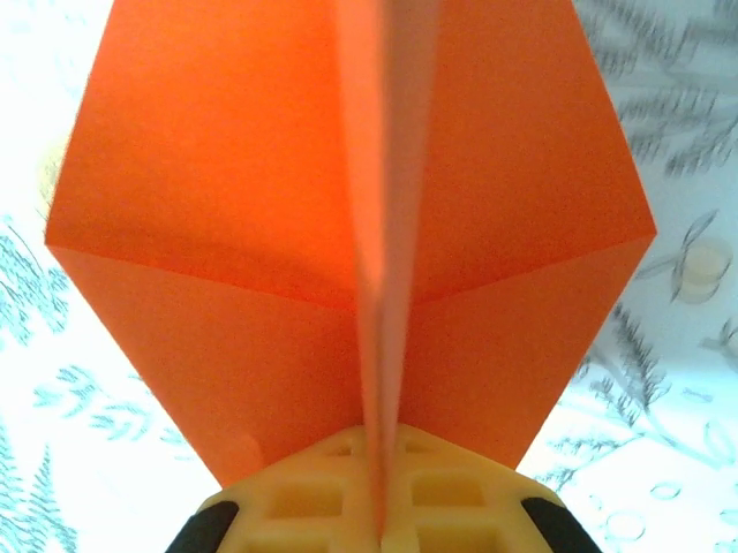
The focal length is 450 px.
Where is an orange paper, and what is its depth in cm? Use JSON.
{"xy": [339, 213], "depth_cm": 7.3}
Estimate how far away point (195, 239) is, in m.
0.07
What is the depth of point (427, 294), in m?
0.07
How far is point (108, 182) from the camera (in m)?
0.07
